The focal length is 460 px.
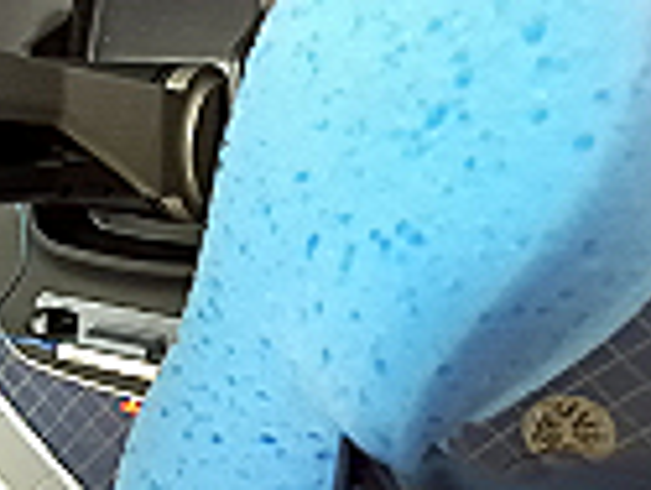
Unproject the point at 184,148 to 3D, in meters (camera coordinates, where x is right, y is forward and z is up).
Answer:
(-0.094, 0.300, 0.064)

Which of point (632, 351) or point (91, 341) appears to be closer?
point (91, 341)

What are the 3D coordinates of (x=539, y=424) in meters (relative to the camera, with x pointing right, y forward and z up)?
(0.317, 0.690, -0.268)

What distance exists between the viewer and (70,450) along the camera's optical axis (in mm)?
934

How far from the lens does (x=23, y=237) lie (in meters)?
0.437

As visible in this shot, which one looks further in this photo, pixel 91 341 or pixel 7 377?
pixel 7 377

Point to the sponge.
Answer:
[434,237]

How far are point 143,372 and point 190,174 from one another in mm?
212

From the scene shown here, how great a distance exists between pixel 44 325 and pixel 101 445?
59.5 centimetres

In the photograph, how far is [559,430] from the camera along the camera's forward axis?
0.685m

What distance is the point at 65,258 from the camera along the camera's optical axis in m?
0.433

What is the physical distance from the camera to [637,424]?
668 mm

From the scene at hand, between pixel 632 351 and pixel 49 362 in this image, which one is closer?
pixel 49 362

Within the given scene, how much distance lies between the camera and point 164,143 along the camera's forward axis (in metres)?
0.285

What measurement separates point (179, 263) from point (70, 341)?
0.144 m

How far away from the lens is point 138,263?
0.406m

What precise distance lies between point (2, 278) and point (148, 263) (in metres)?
0.186

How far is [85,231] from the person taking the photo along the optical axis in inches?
17.44
